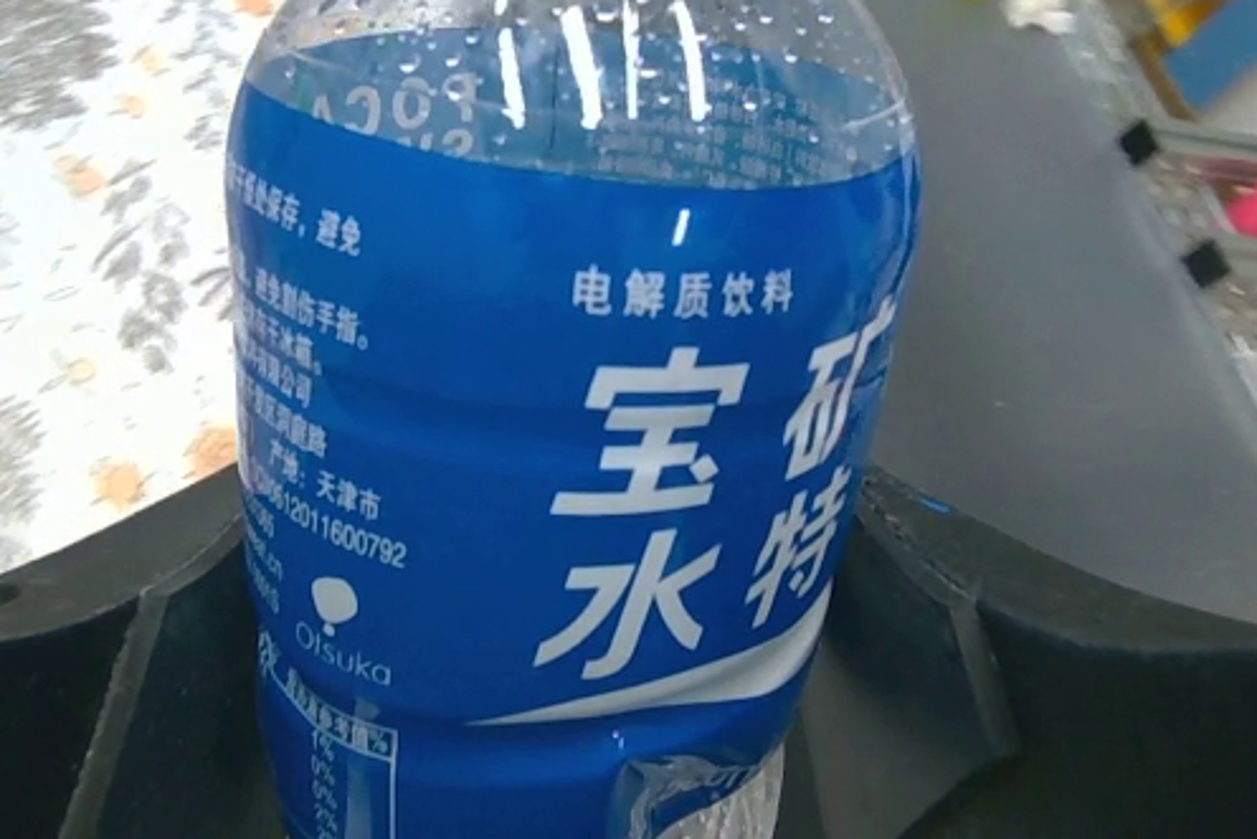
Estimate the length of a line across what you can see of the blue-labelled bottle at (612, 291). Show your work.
Actual size ≈ 5.2 cm
Endpoints: (236, 291), (900, 291)
Size in the image = 900 - 236 = 664 px
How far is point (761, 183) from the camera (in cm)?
6.8
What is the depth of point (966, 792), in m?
0.072
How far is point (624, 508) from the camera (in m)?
0.070
